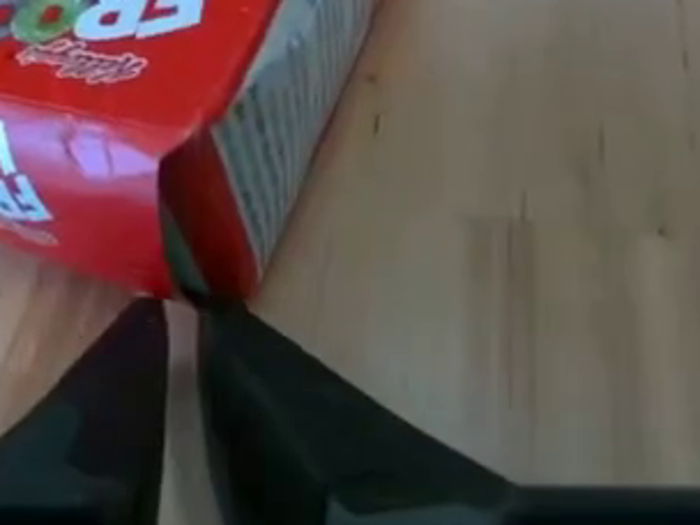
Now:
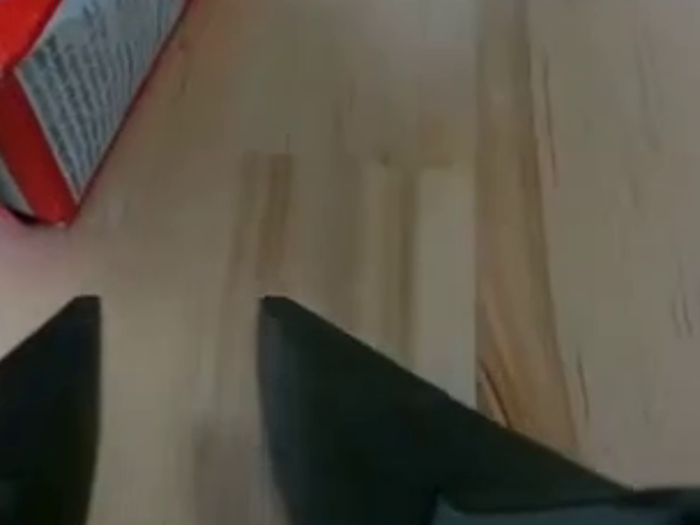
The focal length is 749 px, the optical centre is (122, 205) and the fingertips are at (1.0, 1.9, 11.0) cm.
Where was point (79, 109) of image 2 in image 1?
[273, 167]
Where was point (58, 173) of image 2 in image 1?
[247, 246]
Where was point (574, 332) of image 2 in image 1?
out of view
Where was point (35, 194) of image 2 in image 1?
[216, 271]
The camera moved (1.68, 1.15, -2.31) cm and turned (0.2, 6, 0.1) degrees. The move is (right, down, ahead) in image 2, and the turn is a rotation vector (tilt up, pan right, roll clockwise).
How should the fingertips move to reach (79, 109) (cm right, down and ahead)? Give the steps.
Match in image 1: (273, 167)
Lens distortion: small
Corrected for the turn = (273, 167) rotated by (-0.2, -6, -0.1) degrees = (193, 170)
Shift in x = 193 - 79 = 114 px
Pixels from centre = 193 - 122 = 71 px
Depth = (focal length · move right - pixels from centre · move ahead) / shift = (749 · 1.68 - 71 · (-2.31)) / 114 = (1258.32 - (-164.01)) / 114 = 1422.33 / 114 = 12.5 cm
Right of the camera = (x - centre x) · depth / focal length = (79 - 122) · 12.5 / 749 = -0.7 cm
Down from the camera = (y - centre y) · depth / focal length = (109 - 205) · 12.5 / 749 = -1.6 cm
Offset = (right, down, depth) - fingertips = (-0.7, -1.6, 12.5) - (1.0, 1.9, 11.0) = (-1.7, -3.5, 1.5) cm
Between the fingers? no
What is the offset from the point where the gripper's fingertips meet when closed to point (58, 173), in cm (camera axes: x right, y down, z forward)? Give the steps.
Match in image 1: (247, 246)
Lens distortion: small
Corrected for the turn = (247, 246) rotated by (-0.2, -6, -0.1) degrees = (168, 248)
Shift in x = 168 - 58 = 110 px
Pixels from centre = 168 - 122 = 46 px
Depth = (focal length · move right - pixels from centre · move ahead) / shift = (749 · 1.68 - 46 · (-2.31)) / 110 = (1258.32 - (-106.26)) / 110 = 1364.58 / 110 = 12.4 cm
Right of the camera = (x - centre x) · depth / focal length = (58 - 122) · 12.4 / 749 = -1.1 cm
Down from the camera = (y - centre y) · depth / focal length = (173 - 205) · 12.4 / 749 = -0.5 cm
Offset = (right, down, depth) - fingertips = (-1.1, -0.5, 12.4) - (1.0, 1.9, 11.0) = (-2.1, -2.4, 1.4) cm
Between the fingers? no
